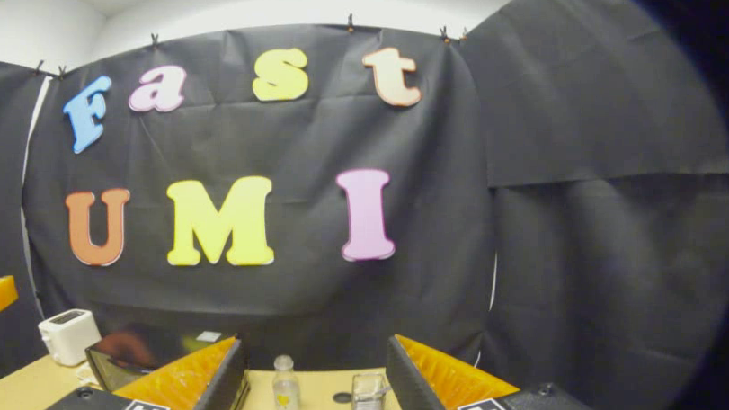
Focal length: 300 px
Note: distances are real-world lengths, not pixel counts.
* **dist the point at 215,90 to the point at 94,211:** 630mm
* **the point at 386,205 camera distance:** 851mm
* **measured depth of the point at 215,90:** 820mm
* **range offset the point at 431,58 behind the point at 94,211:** 362mm
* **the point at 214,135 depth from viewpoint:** 799mm
